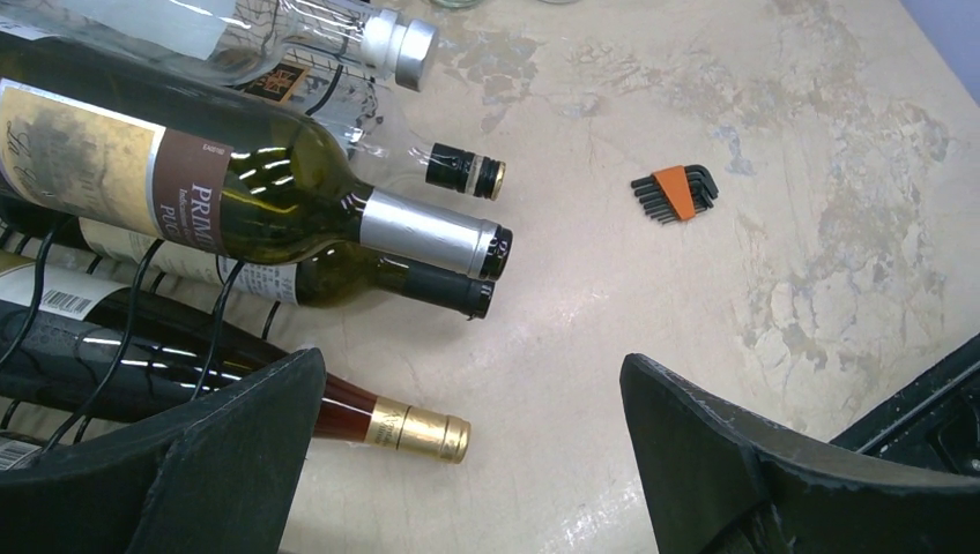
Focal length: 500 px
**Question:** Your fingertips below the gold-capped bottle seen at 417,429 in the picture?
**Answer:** No

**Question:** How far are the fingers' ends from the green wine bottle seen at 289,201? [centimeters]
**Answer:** 11.5 centimeters

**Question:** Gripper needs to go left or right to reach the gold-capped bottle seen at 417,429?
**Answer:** Left

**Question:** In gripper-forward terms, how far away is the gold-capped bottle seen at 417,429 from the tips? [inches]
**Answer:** 2.1 inches

